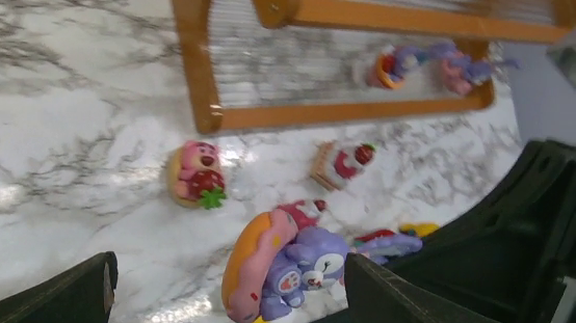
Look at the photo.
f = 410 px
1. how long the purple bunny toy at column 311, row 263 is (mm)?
Approx. 57 mm.
